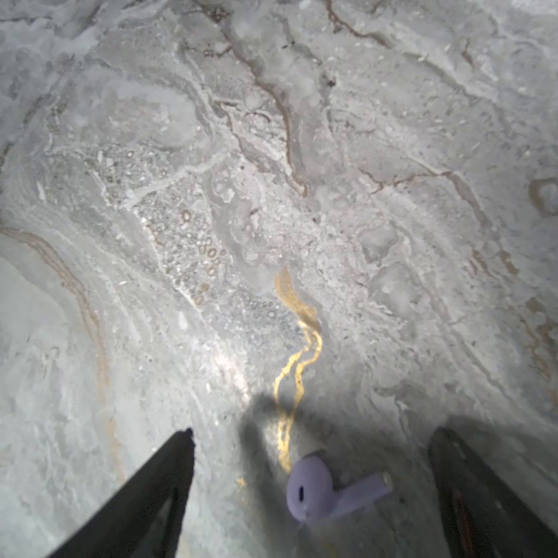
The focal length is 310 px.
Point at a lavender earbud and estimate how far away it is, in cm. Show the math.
Location: (315, 501)
Endpoints: (287, 483), (368, 503)
Apparent size = √((368 - 287)² + (503 - 483)²) = 83 px
Actual size ≈ 2.7 cm
Distance = focal length × actual size / apparent size = 310 × 2.7 / 83 = 10.1 cm
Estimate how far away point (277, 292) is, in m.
0.12
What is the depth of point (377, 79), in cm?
12.3
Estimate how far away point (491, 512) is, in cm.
6.8
